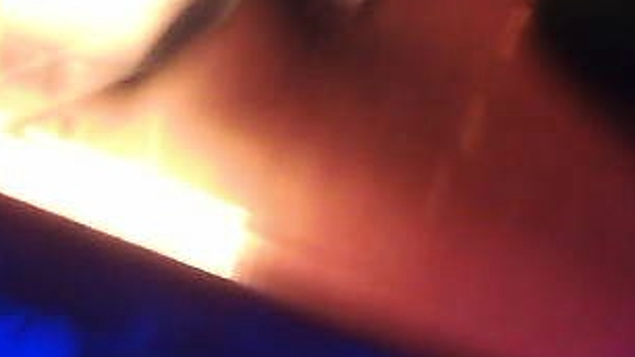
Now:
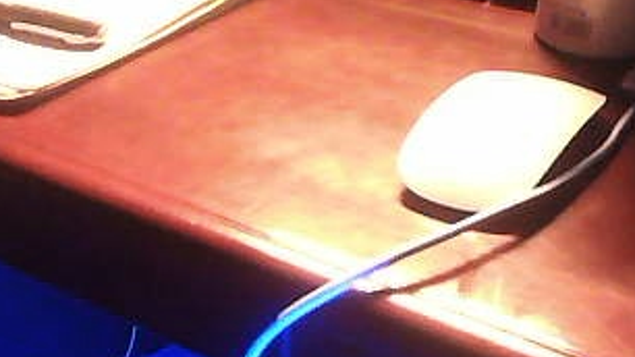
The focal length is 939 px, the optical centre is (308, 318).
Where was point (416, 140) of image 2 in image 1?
out of view
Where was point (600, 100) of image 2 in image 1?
out of view
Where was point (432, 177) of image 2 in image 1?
[32, 7]
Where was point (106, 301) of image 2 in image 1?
out of view
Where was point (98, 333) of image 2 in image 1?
out of view
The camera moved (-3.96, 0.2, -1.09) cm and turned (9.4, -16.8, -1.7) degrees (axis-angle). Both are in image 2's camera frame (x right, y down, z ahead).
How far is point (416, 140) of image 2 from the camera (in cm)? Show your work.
In image 1: out of view, so can't triangulate
Estimated depth ≈ 37.5 cm
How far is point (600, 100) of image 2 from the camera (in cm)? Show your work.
In image 1: out of view, so can't triangulate
Estimated depth ≈ 40.4 cm
